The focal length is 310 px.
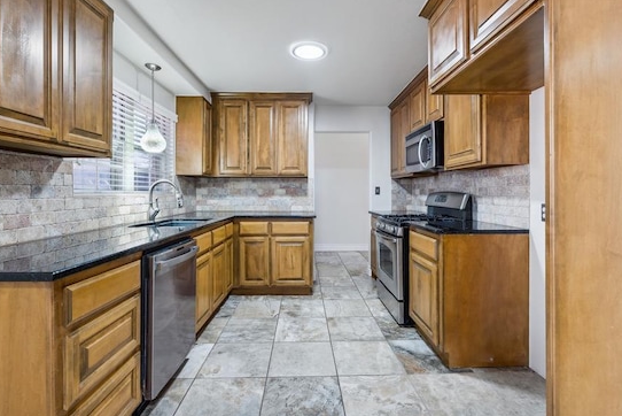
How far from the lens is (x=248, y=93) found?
12.3 ft

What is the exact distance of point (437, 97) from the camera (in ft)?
9.17

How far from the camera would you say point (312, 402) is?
5.79ft

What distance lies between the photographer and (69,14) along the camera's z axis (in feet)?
4.83

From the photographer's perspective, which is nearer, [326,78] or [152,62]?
[152,62]

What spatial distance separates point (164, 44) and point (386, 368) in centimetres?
290

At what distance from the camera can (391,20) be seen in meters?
2.08

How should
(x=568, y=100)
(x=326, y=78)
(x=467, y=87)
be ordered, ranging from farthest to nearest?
1. (x=326, y=78)
2. (x=467, y=87)
3. (x=568, y=100)

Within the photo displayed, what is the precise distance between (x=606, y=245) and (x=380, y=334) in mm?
1876

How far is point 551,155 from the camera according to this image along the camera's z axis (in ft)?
3.22

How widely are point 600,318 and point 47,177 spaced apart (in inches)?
101

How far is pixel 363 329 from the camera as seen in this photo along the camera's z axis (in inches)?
106

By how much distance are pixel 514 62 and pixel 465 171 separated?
1.47 m

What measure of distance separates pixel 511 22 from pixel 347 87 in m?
2.46

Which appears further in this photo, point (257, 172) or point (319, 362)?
point (257, 172)

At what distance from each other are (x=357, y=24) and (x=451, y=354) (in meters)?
2.33

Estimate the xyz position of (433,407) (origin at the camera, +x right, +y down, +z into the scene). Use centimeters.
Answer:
(66, 107, 173)

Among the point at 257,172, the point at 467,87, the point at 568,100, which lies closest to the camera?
the point at 568,100

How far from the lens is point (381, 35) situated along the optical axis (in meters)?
2.29

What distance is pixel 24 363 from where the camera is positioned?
1.10m

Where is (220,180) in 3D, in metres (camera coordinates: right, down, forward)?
(-1.19, -0.37, 4.14)

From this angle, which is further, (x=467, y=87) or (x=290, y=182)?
(x=290, y=182)

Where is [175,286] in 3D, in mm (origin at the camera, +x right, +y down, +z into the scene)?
(-818, 469, 1912)
